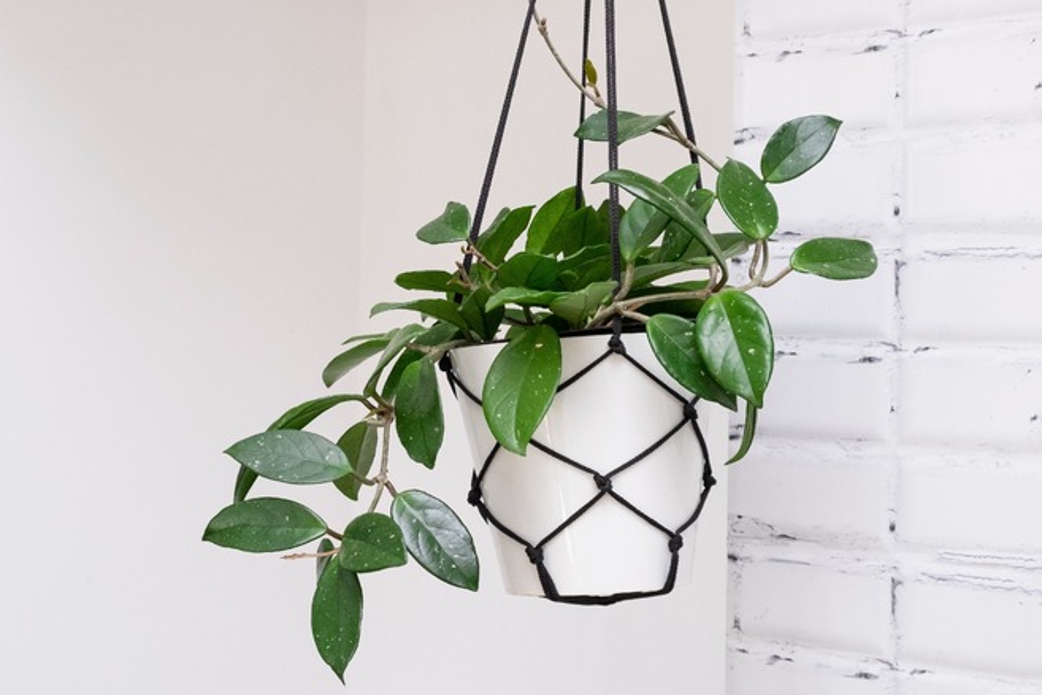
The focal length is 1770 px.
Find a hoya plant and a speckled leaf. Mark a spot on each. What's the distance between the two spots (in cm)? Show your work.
Hoya plant: at (524, 375), depth ≈ 92.1 cm
Speckled leaf: at (522, 386), depth ≈ 91.6 cm
Gap in the image plane ≈ 0.6 cm
Depth gap = 92.1 − 91.6 = 0.5 cm
Straight-line distance = √(gap in the image plane² + depth gap²) = √(0.6² + 0.5²) = 0.8 cm
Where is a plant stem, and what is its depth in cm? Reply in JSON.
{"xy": [563, 65], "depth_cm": 107.1}
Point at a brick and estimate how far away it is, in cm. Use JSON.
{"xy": [817, 88], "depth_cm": 113.2}
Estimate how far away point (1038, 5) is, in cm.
106.7
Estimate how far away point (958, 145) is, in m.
1.09
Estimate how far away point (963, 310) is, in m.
1.08
